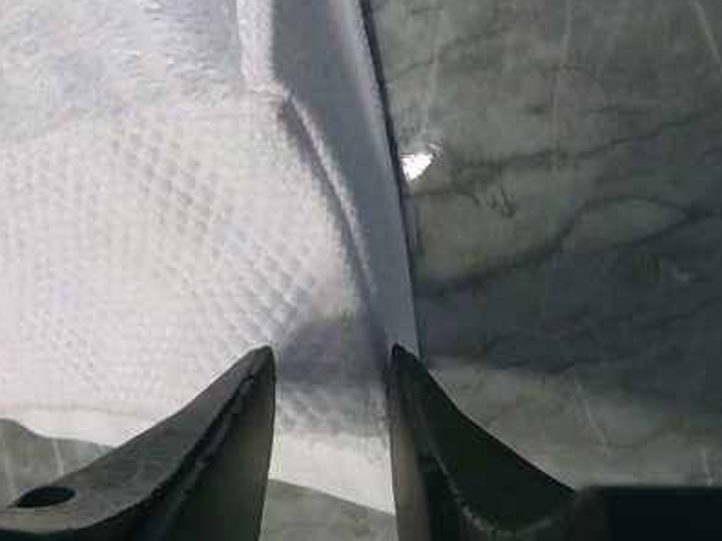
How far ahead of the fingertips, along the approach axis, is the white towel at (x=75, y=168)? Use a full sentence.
Along where the gripper points, the separation between its tips and the white towel at (x=75, y=168) is 1.5 in.
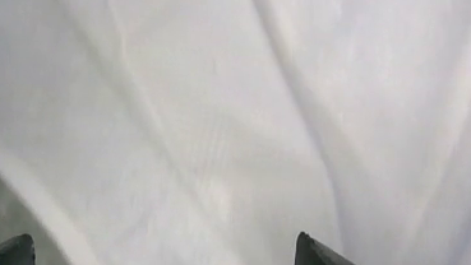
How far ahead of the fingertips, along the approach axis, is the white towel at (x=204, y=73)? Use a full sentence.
Along where the gripper points, the separation between its tips and the white towel at (x=204, y=73) is 6.0 in.
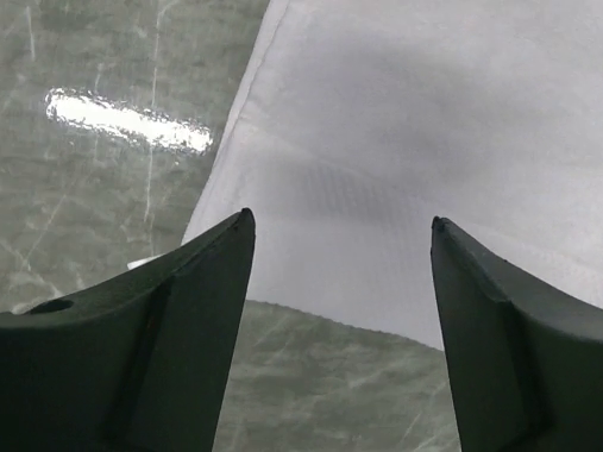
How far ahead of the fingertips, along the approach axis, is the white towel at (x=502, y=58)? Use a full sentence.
Along where the gripper points, the separation between its tips and the white towel at (x=502, y=58) is 3.9 in.
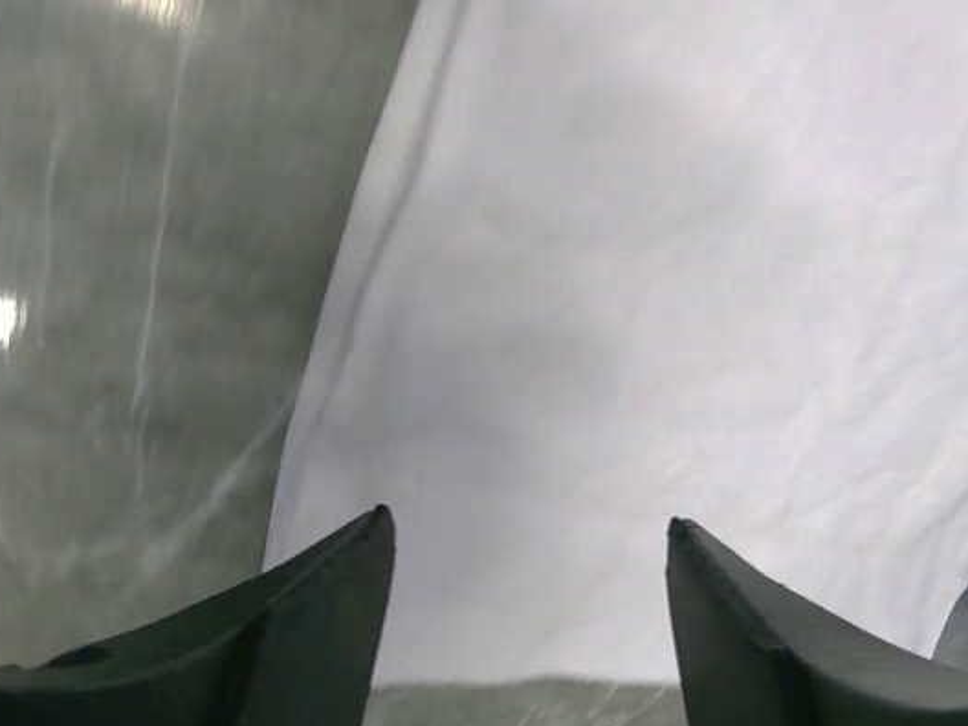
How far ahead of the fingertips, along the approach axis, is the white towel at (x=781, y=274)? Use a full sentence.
Along where the gripper points, the separation between its tips and the white towel at (x=781, y=274) is 5.7 in.
